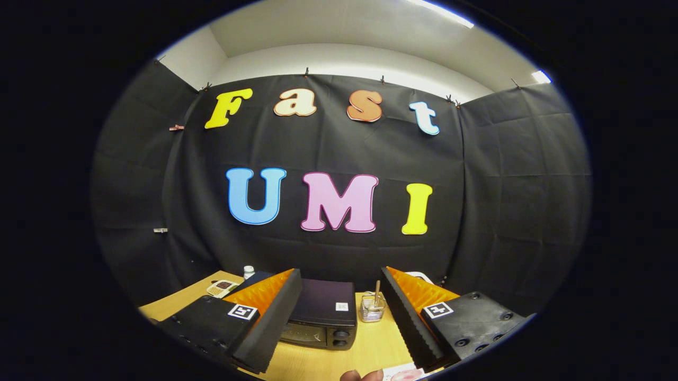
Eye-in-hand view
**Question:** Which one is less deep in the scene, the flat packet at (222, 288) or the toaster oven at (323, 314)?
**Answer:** the toaster oven

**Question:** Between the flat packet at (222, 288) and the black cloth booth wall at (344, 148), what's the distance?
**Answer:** 1016 mm

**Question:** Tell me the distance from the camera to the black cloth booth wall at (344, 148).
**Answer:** 845 mm

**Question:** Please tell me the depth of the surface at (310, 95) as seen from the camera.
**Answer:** 841 mm

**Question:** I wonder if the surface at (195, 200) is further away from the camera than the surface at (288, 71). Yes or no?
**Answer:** no

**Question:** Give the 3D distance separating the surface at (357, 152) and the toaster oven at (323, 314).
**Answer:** 800 mm

